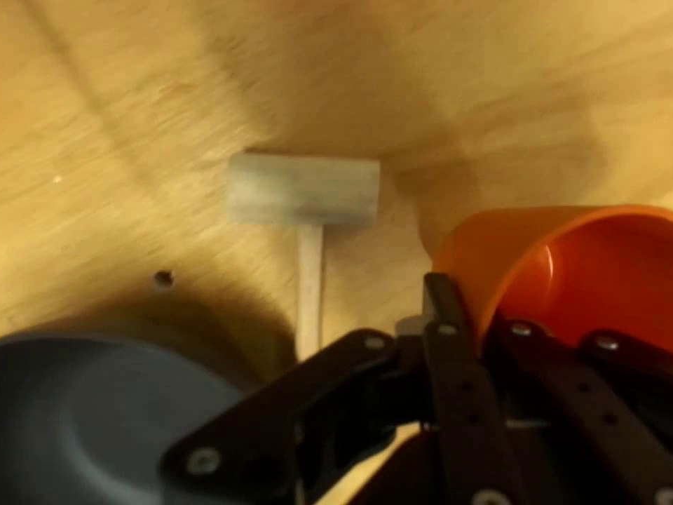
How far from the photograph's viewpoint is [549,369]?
0.331ft

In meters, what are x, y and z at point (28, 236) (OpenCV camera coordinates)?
(-0.150, -0.008, 0.260)

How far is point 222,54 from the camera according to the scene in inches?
9.10

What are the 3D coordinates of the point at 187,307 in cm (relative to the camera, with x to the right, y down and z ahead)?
(-7.6, 2.8, 26.8)

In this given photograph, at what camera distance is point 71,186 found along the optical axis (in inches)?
9.90

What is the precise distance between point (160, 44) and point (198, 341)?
132mm

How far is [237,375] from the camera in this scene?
0.715 feet

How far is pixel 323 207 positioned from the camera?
0.22m

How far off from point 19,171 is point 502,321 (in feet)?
0.76

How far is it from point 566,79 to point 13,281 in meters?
0.28

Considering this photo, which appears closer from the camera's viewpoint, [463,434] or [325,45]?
[463,434]

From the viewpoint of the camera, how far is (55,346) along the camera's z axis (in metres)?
0.26

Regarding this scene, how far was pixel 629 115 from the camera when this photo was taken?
0.755 feet

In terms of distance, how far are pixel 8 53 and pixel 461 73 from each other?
20.0 cm

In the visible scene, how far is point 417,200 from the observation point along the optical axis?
0.809 feet

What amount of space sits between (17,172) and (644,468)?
272mm

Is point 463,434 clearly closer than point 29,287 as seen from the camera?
Yes

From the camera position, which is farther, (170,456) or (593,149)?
(593,149)

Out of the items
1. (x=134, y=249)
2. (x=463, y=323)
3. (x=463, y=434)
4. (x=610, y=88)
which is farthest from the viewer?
(x=134, y=249)

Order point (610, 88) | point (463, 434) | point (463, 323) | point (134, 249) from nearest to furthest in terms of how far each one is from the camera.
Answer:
1. point (463, 434)
2. point (463, 323)
3. point (610, 88)
4. point (134, 249)

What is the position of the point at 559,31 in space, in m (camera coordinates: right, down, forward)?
(0.098, -0.097, 0.221)

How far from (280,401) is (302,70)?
17.2cm

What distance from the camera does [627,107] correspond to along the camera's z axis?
0.23 meters
